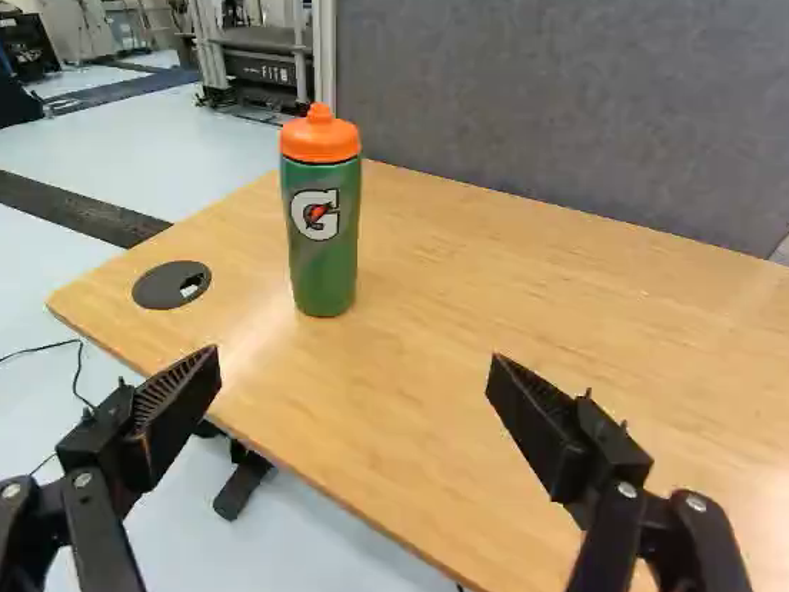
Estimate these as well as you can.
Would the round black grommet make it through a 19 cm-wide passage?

Yep

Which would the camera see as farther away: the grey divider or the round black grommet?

Given the grey divider and the round black grommet, the farther one from the lens is the grey divider.

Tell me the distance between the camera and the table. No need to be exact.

The estimated depth of the table from the camera is 48 cm.

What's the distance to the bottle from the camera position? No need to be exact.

Seen from the camera, the bottle lies at a depth of 32 cm.

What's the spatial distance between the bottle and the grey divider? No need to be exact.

The distance separating the bottle and the grey divider is roughly 51 cm.

